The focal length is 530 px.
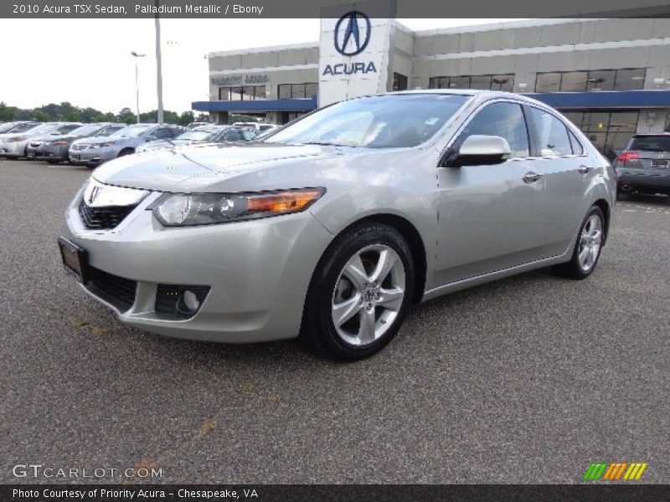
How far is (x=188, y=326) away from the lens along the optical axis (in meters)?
2.40

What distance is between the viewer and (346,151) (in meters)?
2.99

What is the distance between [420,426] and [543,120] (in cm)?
284

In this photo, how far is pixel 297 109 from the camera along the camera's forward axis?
136ft

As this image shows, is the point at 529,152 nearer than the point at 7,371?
No

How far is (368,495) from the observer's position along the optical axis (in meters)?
1.85

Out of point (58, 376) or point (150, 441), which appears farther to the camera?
point (58, 376)

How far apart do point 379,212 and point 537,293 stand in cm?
208

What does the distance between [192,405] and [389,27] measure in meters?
22.8

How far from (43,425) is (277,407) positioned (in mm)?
950

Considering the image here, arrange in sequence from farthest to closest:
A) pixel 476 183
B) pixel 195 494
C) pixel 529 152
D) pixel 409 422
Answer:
pixel 529 152
pixel 476 183
pixel 409 422
pixel 195 494

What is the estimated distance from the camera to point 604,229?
16.0 ft

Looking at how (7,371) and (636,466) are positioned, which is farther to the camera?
(7,371)

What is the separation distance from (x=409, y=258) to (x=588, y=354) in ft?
3.88

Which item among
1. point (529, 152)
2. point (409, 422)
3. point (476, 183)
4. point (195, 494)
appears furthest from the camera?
point (529, 152)

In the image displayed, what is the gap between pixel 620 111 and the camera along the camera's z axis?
32.4 meters

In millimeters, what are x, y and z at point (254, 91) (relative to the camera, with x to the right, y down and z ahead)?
(-7455, -14717, 48875)

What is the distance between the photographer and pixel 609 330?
343cm

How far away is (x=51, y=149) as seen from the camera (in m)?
16.4

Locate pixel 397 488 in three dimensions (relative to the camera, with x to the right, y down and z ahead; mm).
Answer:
(222, 845, 1886)

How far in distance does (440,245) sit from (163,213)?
1547 mm

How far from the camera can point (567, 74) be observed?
35.7m

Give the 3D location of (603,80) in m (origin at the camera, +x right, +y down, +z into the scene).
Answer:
(17.45, -11.08, 34.44)
